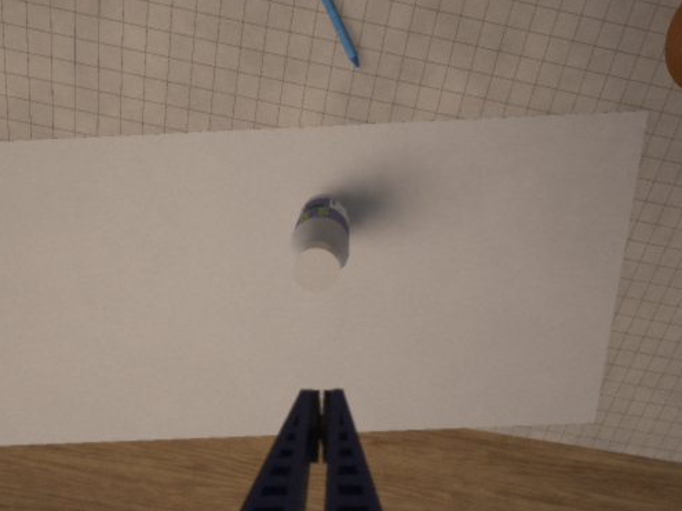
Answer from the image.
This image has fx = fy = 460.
Compute the depth of the bottle at pixel [320, 243] in camera coordinates. [m] -> 0.290 metres.
what is distance of the surface at [677, 192] to the camera
[m] -> 0.395 metres.
Between the bottle at pixel [320, 243] and the surface at [391, 229], what's the distance? [m] -> 0.131 metres.
Please give distance of the surface at [677, 192] from the surface at [50, 265]. [m] -> 0.559 metres.
For this image, determine the depth of the surface at [507, 258]. [m] -> 0.415 metres.
Estimate the camera's range to the surface at [50, 265]. [m] -> 0.419 metres.
What's the as-the-crow-flies distance from the surface at [11, 153] to the surface at [507, 258]? [m] -> 0.436 metres.
